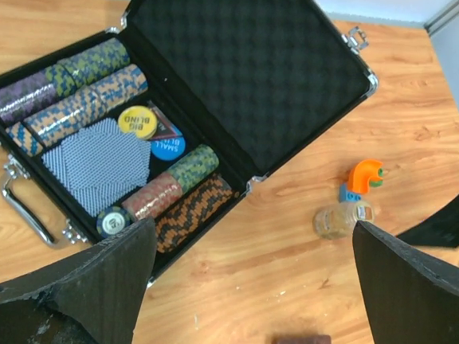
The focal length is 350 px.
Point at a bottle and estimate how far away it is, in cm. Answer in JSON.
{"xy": [336, 218], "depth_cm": 50.5}
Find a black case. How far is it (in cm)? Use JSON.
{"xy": [256, 72], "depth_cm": 44.1}
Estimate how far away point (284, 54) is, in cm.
41.8
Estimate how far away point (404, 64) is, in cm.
78.3
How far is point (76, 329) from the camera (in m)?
0.083
